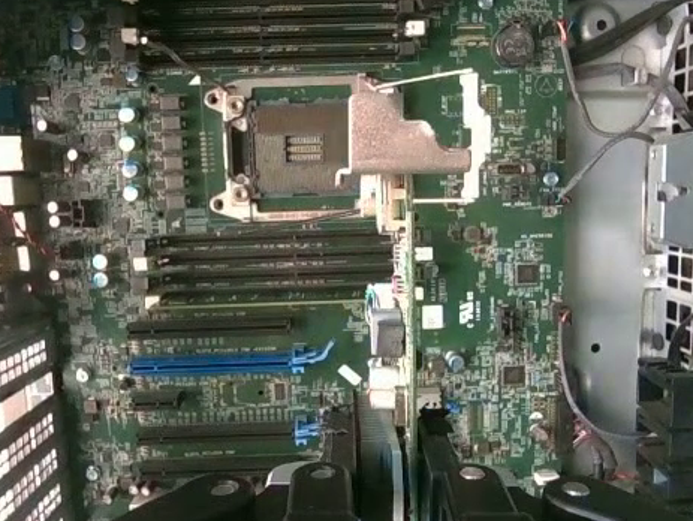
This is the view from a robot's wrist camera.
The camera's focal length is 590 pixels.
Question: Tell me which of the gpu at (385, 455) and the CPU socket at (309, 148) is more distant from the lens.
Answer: The CPU socket.

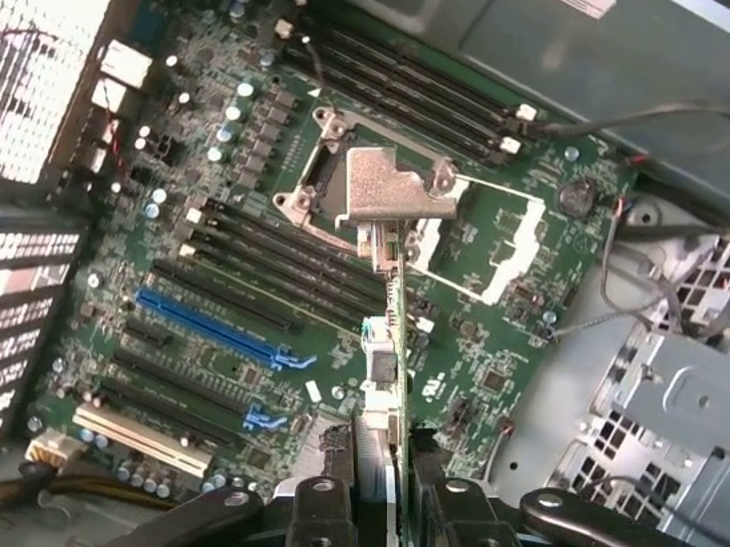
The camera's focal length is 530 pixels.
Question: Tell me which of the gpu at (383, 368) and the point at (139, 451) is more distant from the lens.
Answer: The point at (139, 451).

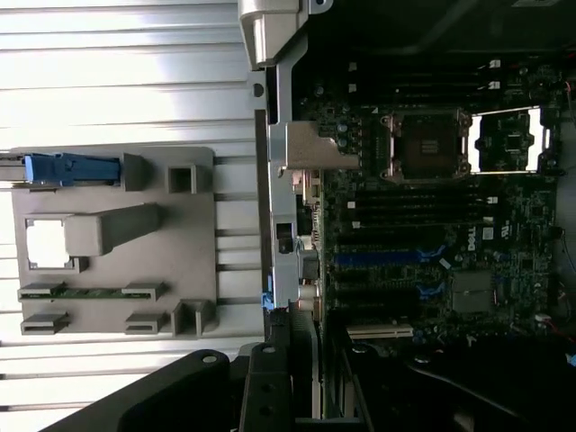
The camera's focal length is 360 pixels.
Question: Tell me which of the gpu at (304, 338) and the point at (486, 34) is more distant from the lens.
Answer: The point at (486, 34).

